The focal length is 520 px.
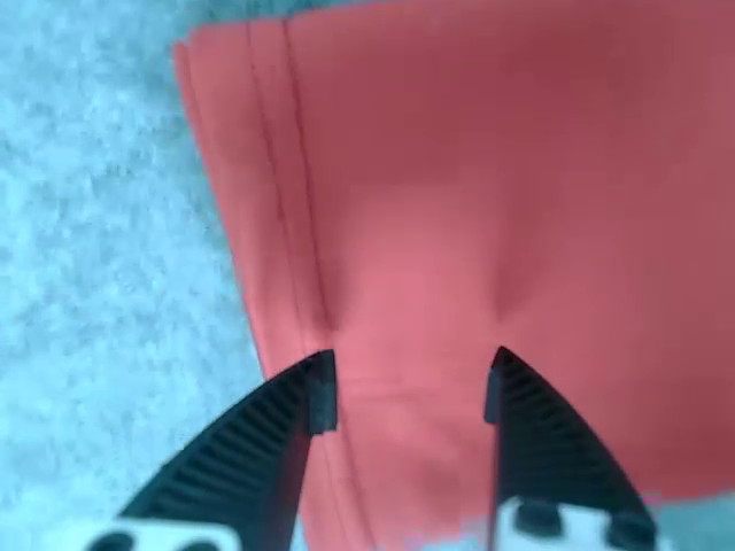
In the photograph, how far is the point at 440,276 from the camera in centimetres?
12.5

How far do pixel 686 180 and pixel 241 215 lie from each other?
0.336 feet

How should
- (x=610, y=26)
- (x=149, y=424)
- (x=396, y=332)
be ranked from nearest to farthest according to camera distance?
(x=610, y=26)
(x=396, y=332)
(x=149, y=424)

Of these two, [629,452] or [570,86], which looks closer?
[570,86]

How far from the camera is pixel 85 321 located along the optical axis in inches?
5.32

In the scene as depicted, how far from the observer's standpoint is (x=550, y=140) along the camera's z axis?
4.49 inches

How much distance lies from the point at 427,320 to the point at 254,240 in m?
0.05

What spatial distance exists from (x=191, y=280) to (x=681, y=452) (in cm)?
15.1

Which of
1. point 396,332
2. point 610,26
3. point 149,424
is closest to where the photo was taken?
point 610,26

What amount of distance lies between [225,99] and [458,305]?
72 mm

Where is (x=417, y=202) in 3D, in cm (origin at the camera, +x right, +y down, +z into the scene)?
(1.2, -1.7, 11.7)

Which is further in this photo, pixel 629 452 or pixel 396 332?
pixel 629 452

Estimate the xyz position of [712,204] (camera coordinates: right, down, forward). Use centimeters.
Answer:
(8.3, -1.7, 12.4)

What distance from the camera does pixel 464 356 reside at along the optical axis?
0.14 metres

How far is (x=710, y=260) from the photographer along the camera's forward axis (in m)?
0.13

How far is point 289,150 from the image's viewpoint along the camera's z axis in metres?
0.11

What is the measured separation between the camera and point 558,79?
0.11 m

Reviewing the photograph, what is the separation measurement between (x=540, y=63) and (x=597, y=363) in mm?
81

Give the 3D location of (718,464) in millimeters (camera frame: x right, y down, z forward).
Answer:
(108, 58, 159)

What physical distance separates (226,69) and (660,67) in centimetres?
9.0

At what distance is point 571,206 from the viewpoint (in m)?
0.12

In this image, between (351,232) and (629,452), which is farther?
(629,452)

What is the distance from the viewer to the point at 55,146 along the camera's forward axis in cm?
11.5
